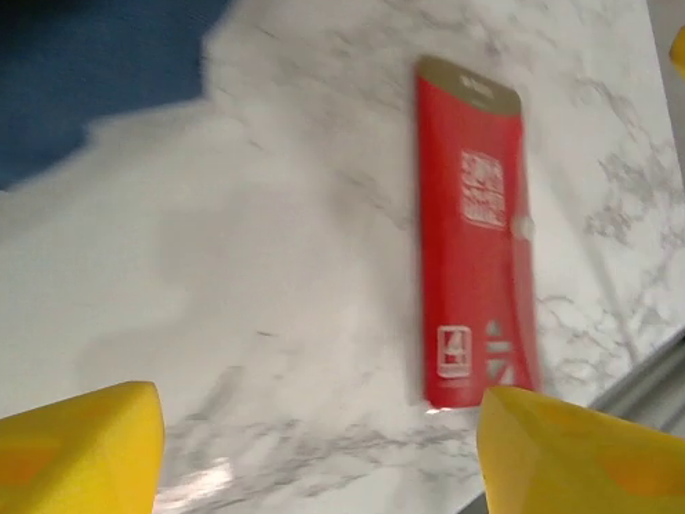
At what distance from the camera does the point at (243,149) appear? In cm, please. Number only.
19.2
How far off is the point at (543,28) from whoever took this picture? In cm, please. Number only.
33.9
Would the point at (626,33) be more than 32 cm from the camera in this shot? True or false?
True
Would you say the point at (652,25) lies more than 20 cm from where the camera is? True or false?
True
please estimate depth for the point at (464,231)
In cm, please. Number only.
25.4
